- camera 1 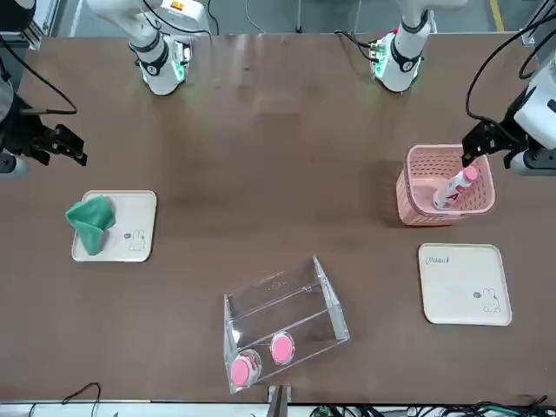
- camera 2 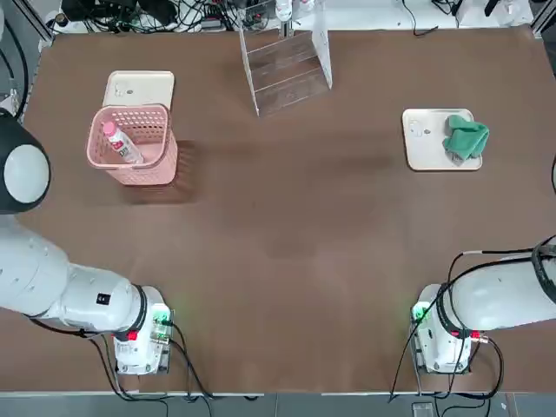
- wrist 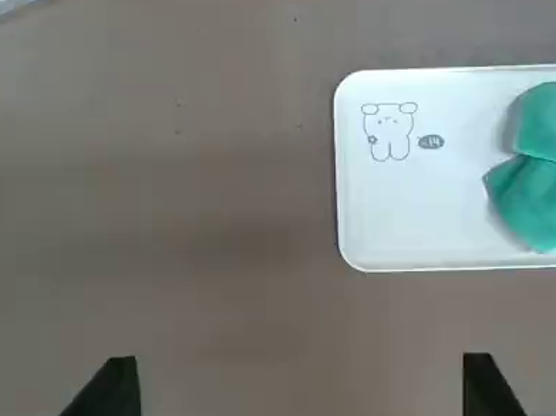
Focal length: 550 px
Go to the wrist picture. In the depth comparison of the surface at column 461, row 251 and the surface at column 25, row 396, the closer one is the surface at column 461, row 251.
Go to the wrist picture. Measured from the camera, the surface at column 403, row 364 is 634 mm away.
